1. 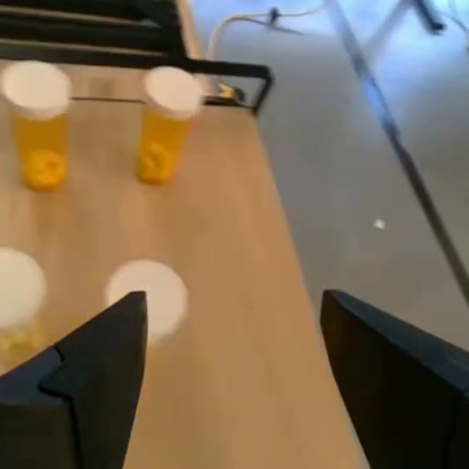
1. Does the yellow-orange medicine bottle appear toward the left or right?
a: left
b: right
a
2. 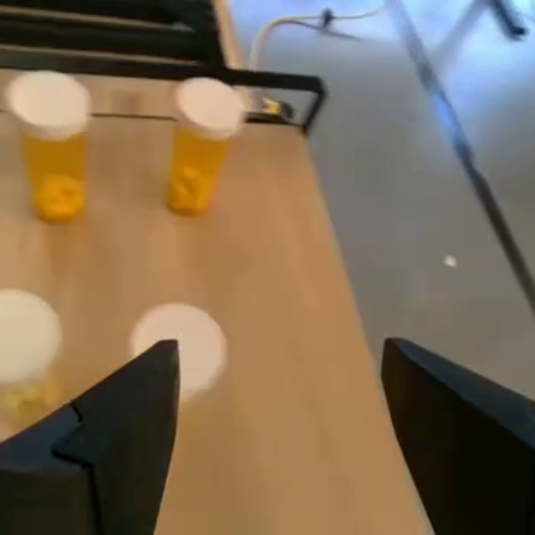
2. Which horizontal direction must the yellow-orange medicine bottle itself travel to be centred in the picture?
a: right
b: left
a
